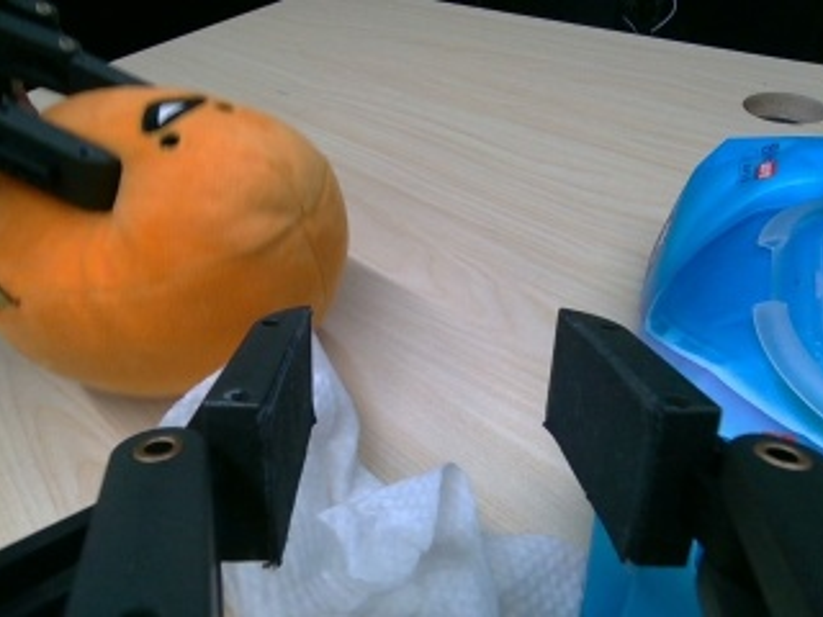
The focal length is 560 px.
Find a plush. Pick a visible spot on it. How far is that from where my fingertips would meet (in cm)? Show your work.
Where the fingertips would meet: pixel (421, 341), depth: about 11.2 cm
Plush: pixel (127, 291), depth: about 17.5 cm
Ahead = object depth - fingertip depth = 17.5 - 11.2 = 6.3 cm
Right of the fingertips: about -8.7 cm
Down from the fingertips: about -1.2 cm
Straight-line distance = sqrt(ahead^2 + right^2 + down^2) = sqrt(6.3^2 + (-8.7)^2 + (-1.2)^2) = 10.8 cm
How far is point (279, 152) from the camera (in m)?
0.180
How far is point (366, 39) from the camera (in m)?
0.542
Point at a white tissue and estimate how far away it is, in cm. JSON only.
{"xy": [392, 554], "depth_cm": 16.0}
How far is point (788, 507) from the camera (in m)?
0.057
